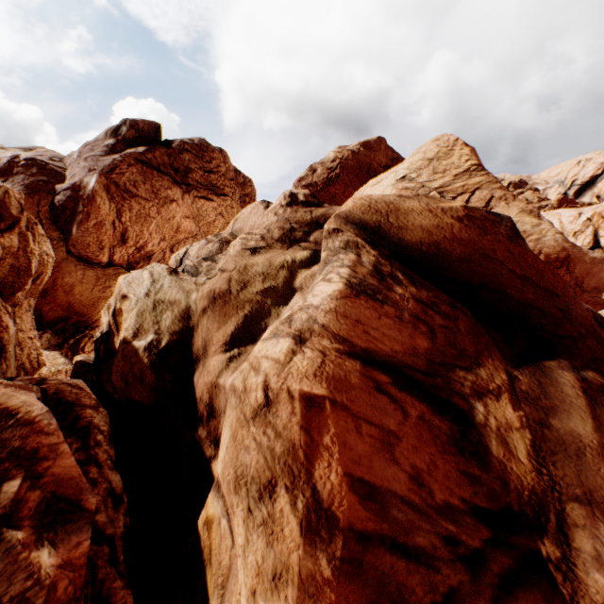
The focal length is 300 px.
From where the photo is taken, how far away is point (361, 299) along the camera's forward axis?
5559mm

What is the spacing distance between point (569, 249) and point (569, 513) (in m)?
31.9

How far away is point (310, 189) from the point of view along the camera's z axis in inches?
2149

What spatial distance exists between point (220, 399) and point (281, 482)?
3.22m

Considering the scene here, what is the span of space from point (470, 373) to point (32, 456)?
21.8 feet

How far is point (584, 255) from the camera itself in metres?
27.2

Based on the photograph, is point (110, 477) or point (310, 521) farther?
point (110, 477)

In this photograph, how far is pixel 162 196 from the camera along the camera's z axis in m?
26.1

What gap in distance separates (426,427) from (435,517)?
3.64 feet

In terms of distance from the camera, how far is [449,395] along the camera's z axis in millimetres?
5137

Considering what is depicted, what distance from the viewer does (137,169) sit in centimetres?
2558

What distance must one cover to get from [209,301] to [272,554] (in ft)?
18.1

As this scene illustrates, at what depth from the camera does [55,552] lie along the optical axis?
323cm

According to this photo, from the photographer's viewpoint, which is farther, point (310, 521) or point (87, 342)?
point (87, 342)

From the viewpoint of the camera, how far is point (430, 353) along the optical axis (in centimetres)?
555

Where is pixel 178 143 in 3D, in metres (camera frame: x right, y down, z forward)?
(-12.02, -15.43, 29.48)

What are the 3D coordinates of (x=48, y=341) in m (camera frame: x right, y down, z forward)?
(-17.87, 2.76, 21.30)

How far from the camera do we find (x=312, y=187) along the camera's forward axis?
54688 mm

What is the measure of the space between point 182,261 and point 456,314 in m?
12.2

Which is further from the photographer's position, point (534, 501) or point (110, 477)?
point (110, 477)

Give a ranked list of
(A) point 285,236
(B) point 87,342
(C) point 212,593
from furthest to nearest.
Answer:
(B) point 87,342 → (A) point 285,236 → (C) point 212,593

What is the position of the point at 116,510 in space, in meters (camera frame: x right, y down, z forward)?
(-3.52, 3.95, 5.73)

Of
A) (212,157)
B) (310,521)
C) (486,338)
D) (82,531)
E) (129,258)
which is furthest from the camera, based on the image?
(212,157)
